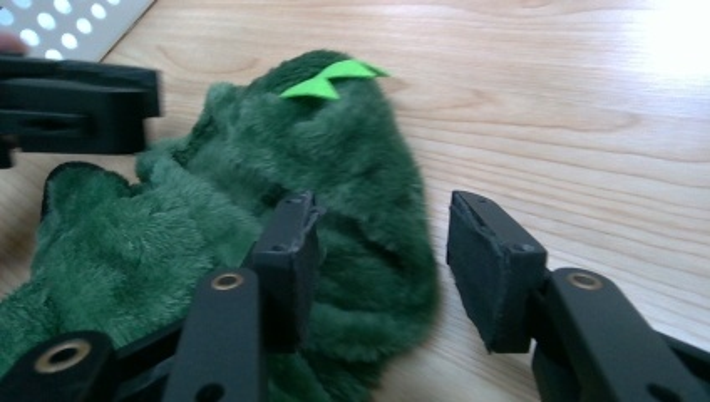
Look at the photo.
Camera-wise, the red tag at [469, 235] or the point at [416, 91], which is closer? Not in the image
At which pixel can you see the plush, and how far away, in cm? [369, 252], 9.8 centimetres
